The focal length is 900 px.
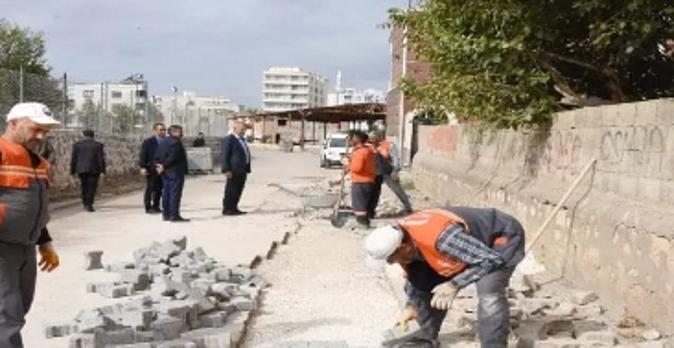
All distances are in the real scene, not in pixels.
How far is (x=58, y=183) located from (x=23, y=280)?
1558cm

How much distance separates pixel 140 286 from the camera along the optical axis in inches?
321

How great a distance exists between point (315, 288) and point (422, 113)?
17.3ft

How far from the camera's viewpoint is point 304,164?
4344cm

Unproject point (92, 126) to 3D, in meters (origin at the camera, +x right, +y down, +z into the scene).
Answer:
(-6.81, -1.34, 24.97)

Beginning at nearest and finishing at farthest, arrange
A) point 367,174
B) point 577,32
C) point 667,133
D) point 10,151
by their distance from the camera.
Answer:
point 10,151
point 667,133
point 577,32
point 367,174

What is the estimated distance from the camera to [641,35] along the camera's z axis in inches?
396

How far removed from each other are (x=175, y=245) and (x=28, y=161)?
4.70 metres

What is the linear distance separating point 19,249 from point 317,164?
127 feet

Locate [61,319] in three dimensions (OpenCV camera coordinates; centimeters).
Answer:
(-223, 118, 717)

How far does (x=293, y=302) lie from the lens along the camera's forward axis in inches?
327

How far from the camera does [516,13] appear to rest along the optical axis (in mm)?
10791

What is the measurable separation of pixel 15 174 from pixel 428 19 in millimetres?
7546

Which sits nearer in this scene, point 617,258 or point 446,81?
point 617,258

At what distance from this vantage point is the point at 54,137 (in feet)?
67.4

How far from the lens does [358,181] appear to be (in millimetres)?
14198

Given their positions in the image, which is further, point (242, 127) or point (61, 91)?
point (61, 91)

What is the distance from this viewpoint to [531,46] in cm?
1110

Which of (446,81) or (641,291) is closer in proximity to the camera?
(641,291)

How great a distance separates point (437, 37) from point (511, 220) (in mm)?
6036

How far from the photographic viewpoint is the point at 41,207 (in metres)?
5.36

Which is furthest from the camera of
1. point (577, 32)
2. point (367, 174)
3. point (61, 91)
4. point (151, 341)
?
point (61, 91)

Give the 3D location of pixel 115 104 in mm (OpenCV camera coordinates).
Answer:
(-6973, -2197, 28143)
